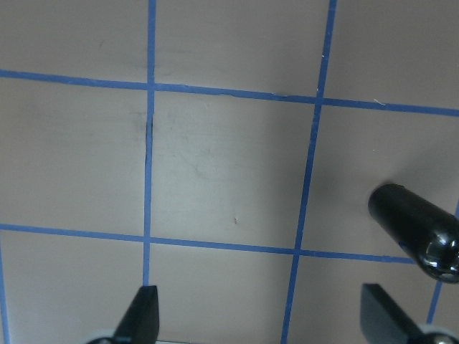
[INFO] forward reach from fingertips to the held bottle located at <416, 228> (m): 0.217
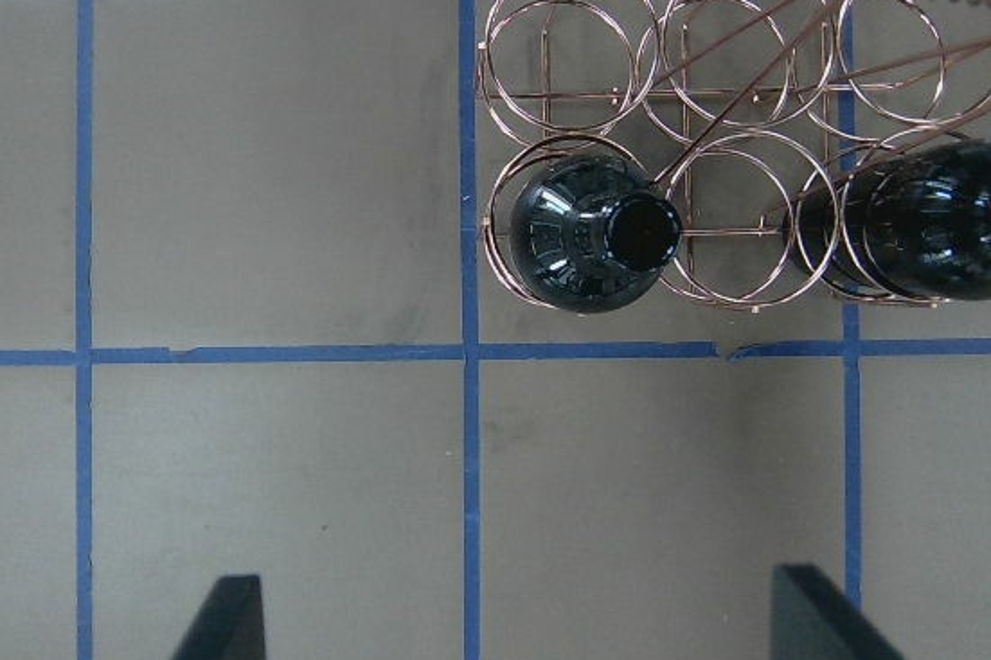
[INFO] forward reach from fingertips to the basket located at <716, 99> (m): 0.375
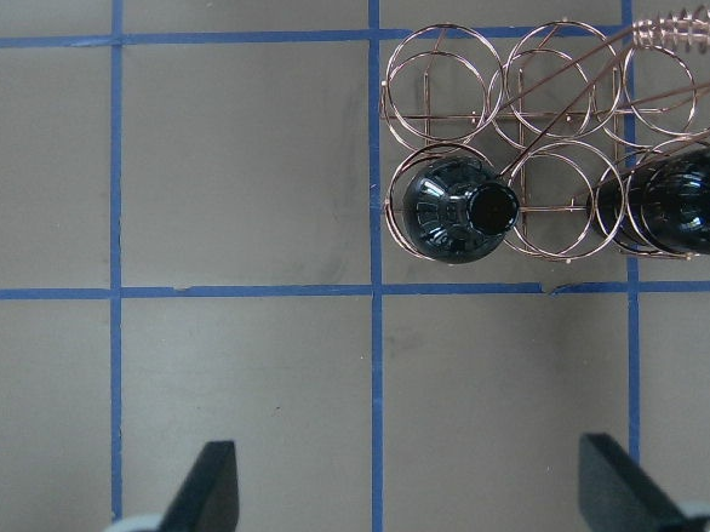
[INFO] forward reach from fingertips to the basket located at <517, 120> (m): 0.375
